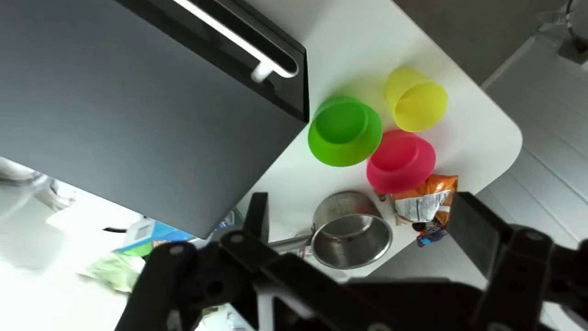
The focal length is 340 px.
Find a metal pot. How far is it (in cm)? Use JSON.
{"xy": [351, 231], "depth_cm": 71.1}
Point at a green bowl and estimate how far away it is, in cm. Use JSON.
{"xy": [345, 131], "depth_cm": 57.8}
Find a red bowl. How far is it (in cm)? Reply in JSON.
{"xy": [400, 161], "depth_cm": 61.2}
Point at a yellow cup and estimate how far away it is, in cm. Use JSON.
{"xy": [420, 105], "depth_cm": 52.4}
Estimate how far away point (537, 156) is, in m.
0.973
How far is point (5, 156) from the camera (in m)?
0.328
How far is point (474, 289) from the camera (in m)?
0.094
